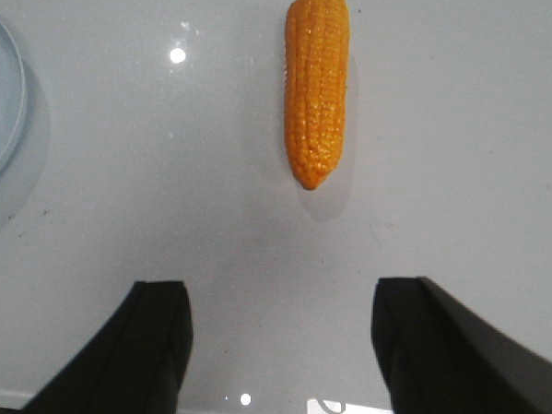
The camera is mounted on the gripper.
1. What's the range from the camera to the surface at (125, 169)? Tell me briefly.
It's roughly 31.1 cm from the lens.
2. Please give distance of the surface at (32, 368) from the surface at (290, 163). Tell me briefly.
approx 20.3 cm
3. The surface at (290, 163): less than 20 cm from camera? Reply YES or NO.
NO
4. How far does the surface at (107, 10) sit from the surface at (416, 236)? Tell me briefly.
roughly 27.8 cm
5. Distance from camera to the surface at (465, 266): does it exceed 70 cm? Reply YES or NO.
NO
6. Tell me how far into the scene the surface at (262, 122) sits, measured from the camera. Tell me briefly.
31.9 cm from the camera.
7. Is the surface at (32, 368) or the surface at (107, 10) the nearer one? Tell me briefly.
Looks like the surface at (32, 368).
